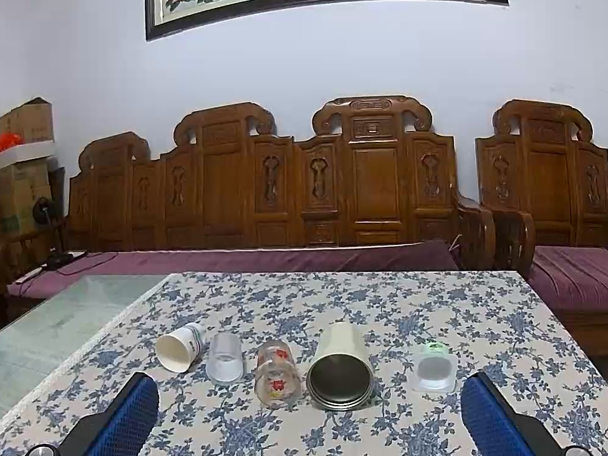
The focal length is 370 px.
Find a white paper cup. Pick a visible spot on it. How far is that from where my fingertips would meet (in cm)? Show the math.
Where the fingertips would meet: pixel (312, 376), depth ~ 12.9 cm
White paper cup: pixel (182, 345), depth ~ 58.6 cm
Forward = object depth - fingertip depth = 58.6 - 12.9 = 45.7 cm
Right of the fingertips ~ -21.2 cm
Down from the fingertips ~ 8.2 cm
Distance = sqrt(forward**2 + right**2 + down**2) = sqrt(45.7**2 + (-21.2)**2 + 8.2**2) = 51.0 cm
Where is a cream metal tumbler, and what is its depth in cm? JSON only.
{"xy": [341, 366], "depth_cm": 51.0}
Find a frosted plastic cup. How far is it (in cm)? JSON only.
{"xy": [226, 358], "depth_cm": 58.5}
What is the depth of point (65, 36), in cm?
162.6
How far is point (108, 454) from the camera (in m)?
0.077
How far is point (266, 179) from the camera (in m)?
1.653
